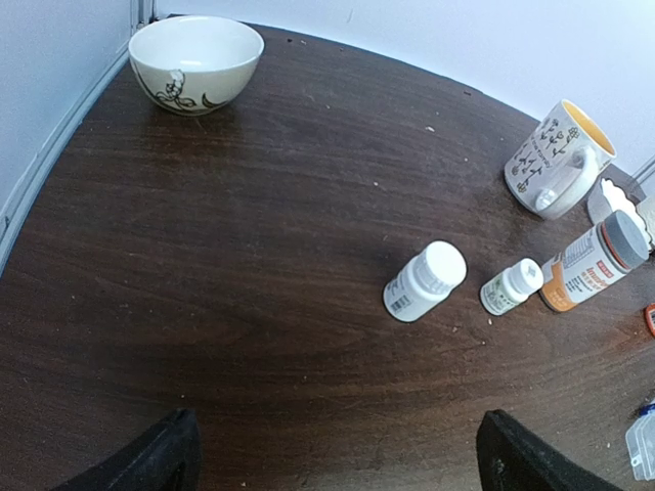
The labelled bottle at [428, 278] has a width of 3.2 centimeters.
